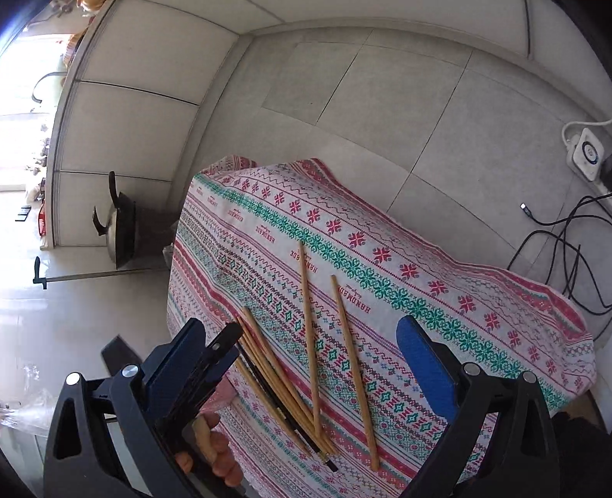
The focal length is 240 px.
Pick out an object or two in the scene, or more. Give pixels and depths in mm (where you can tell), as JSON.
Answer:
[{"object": "dark wok", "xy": [120, 230], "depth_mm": 711}, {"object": "white power strip", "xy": [586, 157]}]

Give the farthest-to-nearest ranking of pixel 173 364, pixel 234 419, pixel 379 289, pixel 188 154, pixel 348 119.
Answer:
pixel 188 154
pixel 348 119
pixel 234 419
pixel 379 289
pixel 173 364

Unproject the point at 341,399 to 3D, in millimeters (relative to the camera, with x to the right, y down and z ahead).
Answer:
(40, 162, 219)

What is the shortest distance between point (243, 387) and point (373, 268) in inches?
11.89

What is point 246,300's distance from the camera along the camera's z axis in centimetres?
32.4

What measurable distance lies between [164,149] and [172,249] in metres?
0.535

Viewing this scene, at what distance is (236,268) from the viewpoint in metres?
0.339

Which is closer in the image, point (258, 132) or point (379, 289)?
point (379, 289)

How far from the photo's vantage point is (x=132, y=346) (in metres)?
0.650

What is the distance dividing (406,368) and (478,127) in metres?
0.440

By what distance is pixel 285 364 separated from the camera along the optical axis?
10.78 inches

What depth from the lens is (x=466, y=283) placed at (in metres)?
0.181

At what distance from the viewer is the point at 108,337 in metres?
0.608

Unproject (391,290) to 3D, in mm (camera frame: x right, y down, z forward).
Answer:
(71, 34, 188)

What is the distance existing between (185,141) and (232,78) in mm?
389

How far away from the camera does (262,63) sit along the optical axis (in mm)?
753

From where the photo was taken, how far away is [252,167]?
0.594 meters

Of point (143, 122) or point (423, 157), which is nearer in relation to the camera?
point (423, 157)
